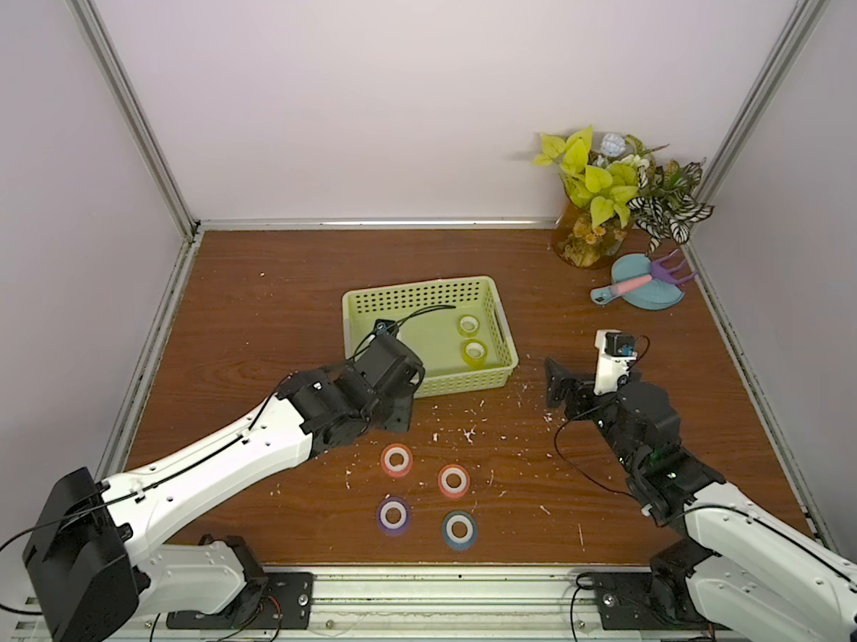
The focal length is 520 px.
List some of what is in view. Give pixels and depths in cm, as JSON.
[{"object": "amber vase with flowers", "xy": [584, 243], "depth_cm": 110.4}, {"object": "blue tape roll", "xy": [459, 527], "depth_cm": 81.2}, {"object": "green leafy plant", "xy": [656, 201], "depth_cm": 91.3}, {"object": "pink purple toy rake", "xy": [658, 273], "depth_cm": 113.3}]
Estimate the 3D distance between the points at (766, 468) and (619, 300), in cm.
37.4
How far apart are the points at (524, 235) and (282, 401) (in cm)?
81.0
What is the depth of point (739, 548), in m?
0.537
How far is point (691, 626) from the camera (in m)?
0.726
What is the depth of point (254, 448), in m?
0.493
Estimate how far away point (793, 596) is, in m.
0.489
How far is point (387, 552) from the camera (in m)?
0.795
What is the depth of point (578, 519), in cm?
82.6
